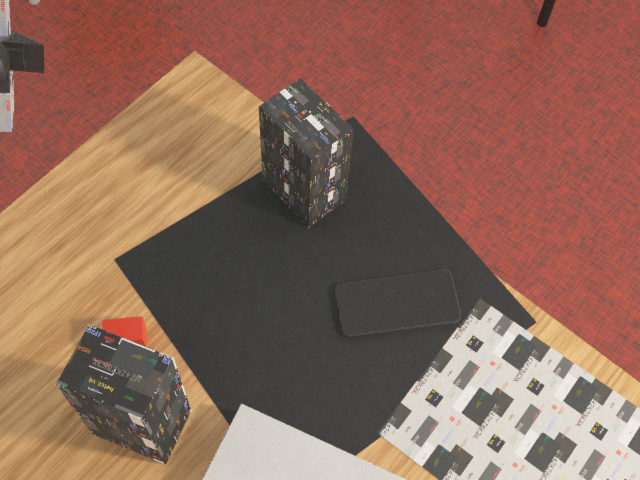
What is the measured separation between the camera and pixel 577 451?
3.347 feet

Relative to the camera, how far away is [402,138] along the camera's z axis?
2.259 m

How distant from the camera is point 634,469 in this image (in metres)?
1.013

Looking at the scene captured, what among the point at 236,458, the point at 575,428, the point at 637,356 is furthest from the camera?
the point at 637,356

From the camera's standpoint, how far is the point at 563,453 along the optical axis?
101.9 centimetres

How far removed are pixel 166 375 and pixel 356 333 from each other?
0.902ft

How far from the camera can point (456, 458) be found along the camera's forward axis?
39.87 inches

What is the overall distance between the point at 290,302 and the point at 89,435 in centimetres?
27.5

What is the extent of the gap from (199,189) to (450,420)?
1.392ft

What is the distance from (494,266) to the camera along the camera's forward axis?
6.906ft

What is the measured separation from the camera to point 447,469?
3.304ft

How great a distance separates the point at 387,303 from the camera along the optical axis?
1.087 metres

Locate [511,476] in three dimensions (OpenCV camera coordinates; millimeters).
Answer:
(211, 261, 1005)

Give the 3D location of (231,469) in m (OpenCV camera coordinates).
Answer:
(-0.094, 0.243, 0.964)

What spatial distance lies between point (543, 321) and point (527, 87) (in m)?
1.367

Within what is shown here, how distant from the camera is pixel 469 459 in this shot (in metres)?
1.013

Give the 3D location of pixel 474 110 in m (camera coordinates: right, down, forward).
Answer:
(0.390, -0.327, 2.303)

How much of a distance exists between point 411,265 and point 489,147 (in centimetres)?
120.3

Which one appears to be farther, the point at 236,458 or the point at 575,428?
the point at 575,428

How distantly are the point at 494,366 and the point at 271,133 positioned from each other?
37.4 centimetres

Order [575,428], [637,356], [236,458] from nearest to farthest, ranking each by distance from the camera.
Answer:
1. [236,458]
2. [575,428]
3. [637,356]

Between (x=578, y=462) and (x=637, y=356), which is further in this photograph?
(x=637, y=356)
